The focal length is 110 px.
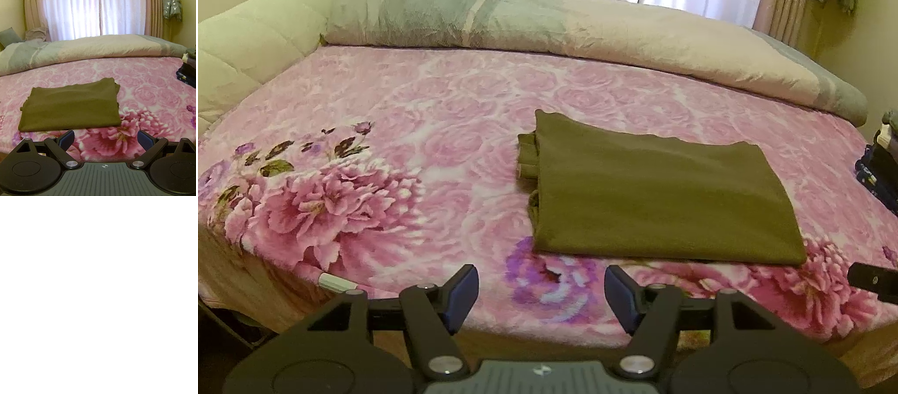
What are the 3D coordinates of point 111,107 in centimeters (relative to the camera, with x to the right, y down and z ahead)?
(4.1, 2.9, 34.2)

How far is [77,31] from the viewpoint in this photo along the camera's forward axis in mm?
1627

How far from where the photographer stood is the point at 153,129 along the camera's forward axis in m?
0.288

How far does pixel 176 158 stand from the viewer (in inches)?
1.99

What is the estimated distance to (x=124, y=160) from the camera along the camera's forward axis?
230mm

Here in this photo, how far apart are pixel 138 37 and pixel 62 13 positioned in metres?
1.300

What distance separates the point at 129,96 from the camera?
42.3 centimetres

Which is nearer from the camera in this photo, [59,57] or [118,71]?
[118,71]

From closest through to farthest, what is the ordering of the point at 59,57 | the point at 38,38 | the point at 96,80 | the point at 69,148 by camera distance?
the point at 69,148 → the point at 96,80 → the point at 59,57 → the point at 38,38

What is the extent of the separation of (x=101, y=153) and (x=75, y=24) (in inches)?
74.99

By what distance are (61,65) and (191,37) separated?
206.4 cm

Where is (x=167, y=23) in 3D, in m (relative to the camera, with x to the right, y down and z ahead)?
(1.206, -1.368, 1.424)

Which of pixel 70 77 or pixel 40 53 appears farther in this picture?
pixel 40 53

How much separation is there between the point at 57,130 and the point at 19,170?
0.293 metres

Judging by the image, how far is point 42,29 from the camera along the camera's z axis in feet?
4.842

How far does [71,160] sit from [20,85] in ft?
2.514

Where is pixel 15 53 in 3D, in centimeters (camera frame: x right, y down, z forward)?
(-82.7, -45.2, 84.3)

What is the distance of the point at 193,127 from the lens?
0.263 meters

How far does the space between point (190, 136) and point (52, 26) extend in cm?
211.7

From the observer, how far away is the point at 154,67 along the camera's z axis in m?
0.644

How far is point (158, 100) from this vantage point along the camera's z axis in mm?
387

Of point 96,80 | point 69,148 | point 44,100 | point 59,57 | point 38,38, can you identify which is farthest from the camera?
point 38,38

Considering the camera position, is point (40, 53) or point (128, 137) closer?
point (128, 137)
